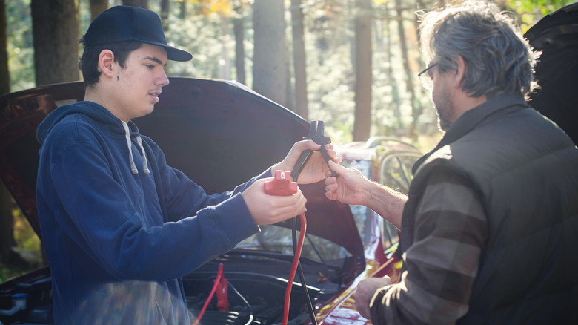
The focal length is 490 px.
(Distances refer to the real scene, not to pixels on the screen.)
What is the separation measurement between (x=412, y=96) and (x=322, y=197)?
68.6ft

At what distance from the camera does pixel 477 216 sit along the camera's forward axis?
1.53 m

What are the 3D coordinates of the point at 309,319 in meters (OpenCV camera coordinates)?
(0.11, 0.86, 2.68)

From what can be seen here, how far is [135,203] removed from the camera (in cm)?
199

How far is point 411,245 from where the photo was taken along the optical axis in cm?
172

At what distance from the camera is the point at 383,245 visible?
12.3 feet

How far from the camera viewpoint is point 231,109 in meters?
2.83

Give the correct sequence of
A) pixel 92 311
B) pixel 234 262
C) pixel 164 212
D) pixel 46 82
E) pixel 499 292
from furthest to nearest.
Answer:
pixel 46 82 > pixel 234 262 > pixel 164 212 > pixel 92 311 > pixel 499 292

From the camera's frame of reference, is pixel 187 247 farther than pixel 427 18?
No

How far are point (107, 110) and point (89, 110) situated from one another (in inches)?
3.9

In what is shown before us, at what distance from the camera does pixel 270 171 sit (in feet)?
8.27

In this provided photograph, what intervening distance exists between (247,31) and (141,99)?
30469 mm

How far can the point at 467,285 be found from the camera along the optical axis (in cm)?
155

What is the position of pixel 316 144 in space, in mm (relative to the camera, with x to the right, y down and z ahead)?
(142, -93, 2508)

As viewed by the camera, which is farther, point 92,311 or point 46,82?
point 46,82

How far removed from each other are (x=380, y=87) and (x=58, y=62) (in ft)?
84.5

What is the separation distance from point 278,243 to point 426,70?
7.73 ft

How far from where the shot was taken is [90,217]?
1.68m

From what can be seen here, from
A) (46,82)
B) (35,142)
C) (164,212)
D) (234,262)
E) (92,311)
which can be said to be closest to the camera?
(92,311)

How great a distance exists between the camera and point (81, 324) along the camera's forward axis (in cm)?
191

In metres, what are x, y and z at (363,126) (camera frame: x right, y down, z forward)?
(2.00, -0.96, 13.12)

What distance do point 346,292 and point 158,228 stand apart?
1.62 meters
